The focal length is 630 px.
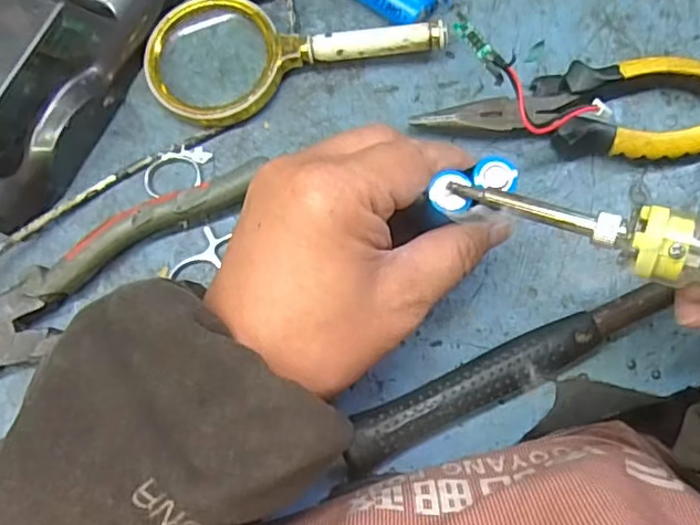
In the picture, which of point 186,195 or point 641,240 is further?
point 186,195

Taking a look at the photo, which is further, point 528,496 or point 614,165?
point 614,165

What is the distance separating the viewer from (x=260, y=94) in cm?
31.7

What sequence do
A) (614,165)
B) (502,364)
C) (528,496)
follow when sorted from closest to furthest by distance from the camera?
(528,496)
(502,364)
(614,165)

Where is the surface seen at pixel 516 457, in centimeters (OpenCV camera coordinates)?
(7.1, 8.3, 26.6)

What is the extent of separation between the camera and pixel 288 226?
0.22 metres

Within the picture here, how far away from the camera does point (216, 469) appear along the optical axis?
0.21 meters

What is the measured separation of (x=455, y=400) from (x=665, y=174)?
16.0 centimetres

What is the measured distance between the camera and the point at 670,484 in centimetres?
22.0

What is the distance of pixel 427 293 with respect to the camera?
0.796 ft

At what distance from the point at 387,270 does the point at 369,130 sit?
0.206 ft

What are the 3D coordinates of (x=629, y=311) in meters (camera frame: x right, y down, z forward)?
(0.129, 0.022, 0.284)

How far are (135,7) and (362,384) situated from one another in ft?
0.72

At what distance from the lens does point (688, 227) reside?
8.19 inches

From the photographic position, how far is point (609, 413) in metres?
0.30

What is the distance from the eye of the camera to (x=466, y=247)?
0.836 feet

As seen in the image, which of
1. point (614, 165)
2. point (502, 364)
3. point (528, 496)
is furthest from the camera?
point (614, 165)

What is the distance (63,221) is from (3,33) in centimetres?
8.9

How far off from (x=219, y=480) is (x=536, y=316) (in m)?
0.17

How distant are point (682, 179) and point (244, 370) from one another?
241 millimetres

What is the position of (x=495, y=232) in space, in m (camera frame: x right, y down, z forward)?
(0.062, -0.013, 0.265)

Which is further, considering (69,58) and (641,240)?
(69,58)

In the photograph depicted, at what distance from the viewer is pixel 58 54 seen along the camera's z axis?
29.6 centimetres
